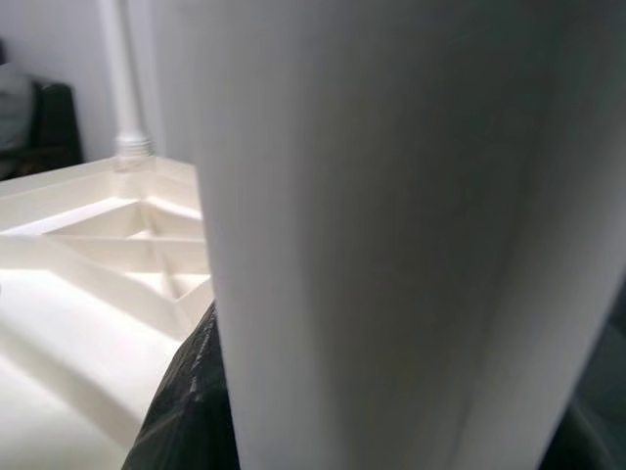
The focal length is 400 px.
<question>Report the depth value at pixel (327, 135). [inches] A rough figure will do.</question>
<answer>2</answer>
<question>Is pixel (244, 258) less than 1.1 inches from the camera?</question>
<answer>No</answer>
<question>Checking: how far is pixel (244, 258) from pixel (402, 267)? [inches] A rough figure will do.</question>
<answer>1</answer>
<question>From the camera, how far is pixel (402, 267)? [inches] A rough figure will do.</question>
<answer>2</answer>
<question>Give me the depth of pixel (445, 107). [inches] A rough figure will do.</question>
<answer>2</answer>
